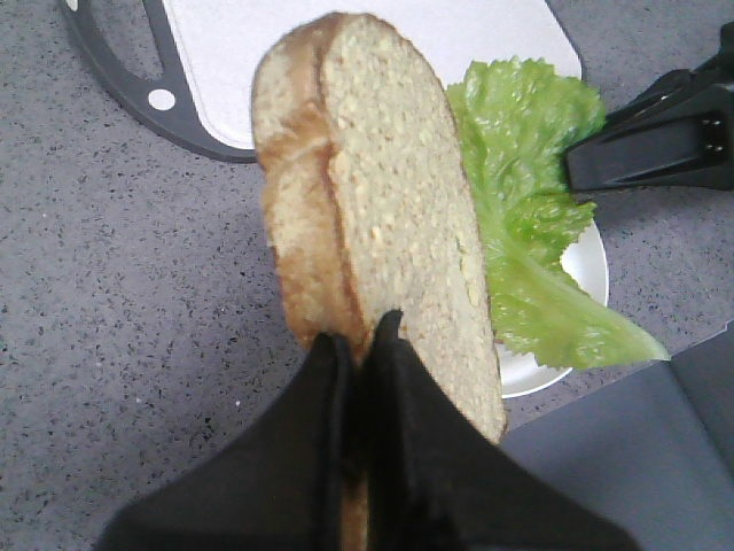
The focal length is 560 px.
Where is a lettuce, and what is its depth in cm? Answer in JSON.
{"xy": [518, 111], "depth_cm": 28.3}
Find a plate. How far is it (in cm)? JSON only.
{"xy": [585, 258], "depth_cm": 36.5}
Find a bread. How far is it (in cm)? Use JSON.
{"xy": [371, 218], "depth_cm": 12.8}
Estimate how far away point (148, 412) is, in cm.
27.5
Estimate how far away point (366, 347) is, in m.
0.119
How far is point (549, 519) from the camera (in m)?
0.061
